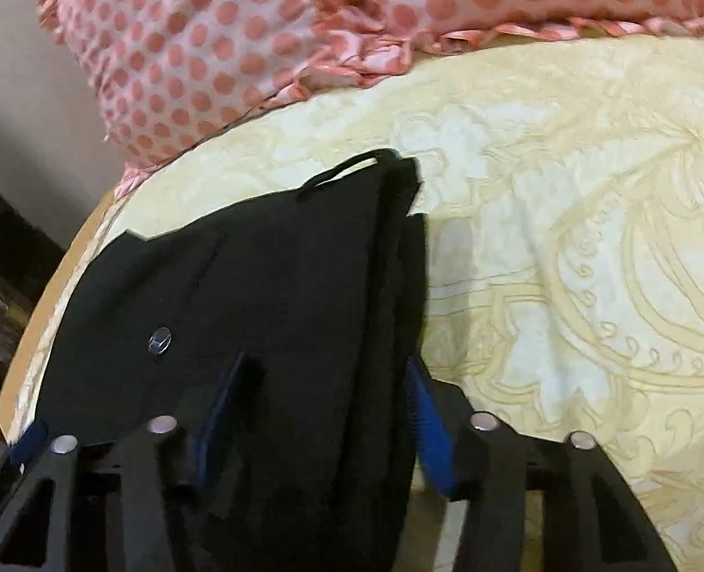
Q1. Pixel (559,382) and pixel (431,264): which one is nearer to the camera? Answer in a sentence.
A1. Checking pixel (559,382) against pixel (431,264), the one with less depth is pixel (559,382).

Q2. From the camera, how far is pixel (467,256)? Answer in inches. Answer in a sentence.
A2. Along the camera's viewing axis, pixel (467,256) is 5.6 inches out.

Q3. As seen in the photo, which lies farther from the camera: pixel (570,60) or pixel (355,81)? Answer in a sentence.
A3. Seen from the camera, of pixel (570,60) and pixel (355,81) the further one is pixel (355,81).

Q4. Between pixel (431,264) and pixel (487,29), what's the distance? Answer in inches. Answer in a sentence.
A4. In the real scene, pixel (431,264) and pixel (487,29) are separated by 9.7 inches, point to point.

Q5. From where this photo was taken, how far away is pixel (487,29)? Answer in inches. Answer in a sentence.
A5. The distance between the lens and pixel (487,29) is 9.2 inches.

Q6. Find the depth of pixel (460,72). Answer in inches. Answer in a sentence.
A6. By my estimate, pixel (460,72) is 9.0 inches from the camera.

